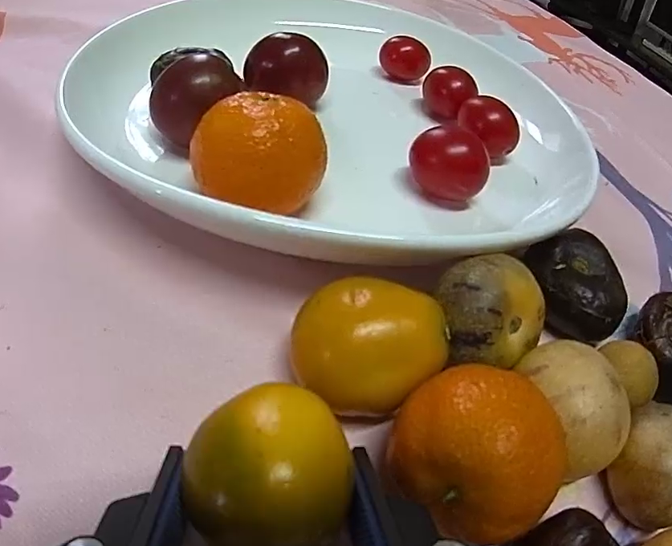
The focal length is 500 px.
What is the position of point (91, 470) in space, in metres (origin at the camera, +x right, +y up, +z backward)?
(-0.063, -0.051, -0.110)

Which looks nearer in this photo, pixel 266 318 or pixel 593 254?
pixel 266 318

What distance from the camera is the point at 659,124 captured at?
353 millimetres

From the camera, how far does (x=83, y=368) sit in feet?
0.424

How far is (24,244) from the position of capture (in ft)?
0.512

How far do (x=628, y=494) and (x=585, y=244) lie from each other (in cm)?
9.7

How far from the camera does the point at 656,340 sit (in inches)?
6.46

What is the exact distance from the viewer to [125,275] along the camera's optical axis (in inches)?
6.11

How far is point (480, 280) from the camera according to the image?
137 mm

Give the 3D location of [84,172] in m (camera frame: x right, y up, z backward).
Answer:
(-0.104, 0.046, -0.187)

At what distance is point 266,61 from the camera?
211mm

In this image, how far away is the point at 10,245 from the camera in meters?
0.155

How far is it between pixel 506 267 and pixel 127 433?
0.386ft

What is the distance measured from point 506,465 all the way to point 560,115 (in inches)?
8.41

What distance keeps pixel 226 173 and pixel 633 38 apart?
1366 mm

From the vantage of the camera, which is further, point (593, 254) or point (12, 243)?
point (593, 254)

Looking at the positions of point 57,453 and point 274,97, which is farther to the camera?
point 274,97

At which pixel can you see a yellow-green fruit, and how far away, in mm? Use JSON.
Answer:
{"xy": [267, 472], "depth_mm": 88}
